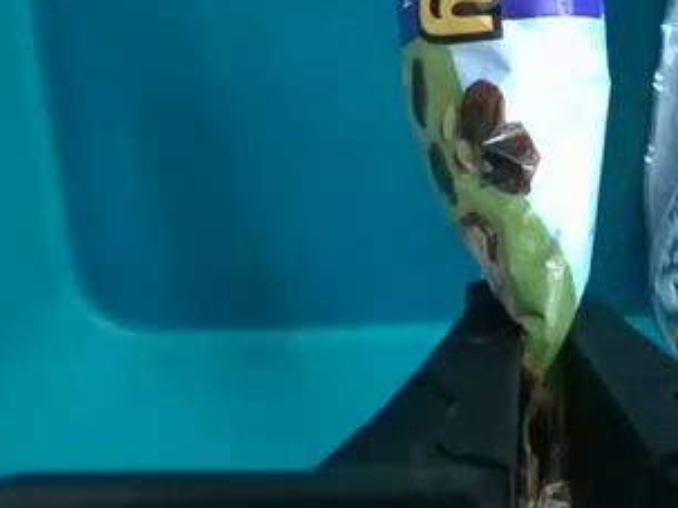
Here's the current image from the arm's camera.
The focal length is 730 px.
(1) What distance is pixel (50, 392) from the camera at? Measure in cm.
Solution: 16.6 cm
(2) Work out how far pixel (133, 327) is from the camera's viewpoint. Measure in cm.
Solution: 18.1 cm
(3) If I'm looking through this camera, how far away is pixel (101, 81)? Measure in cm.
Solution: 16.0 cm
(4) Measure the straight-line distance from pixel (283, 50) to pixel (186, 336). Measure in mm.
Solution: 70 mm
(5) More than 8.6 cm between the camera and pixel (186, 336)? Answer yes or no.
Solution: Yes
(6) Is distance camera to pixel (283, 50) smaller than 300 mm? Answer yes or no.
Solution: Yes
